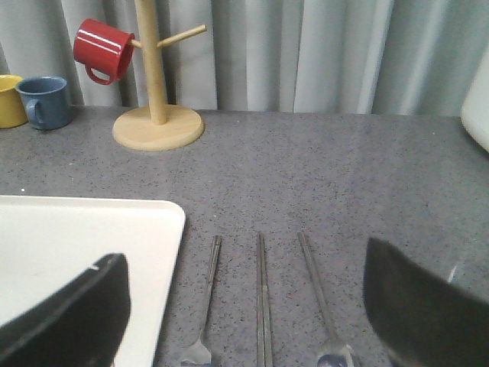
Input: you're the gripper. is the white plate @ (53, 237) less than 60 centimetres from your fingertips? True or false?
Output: true
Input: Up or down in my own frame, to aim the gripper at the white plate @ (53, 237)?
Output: down
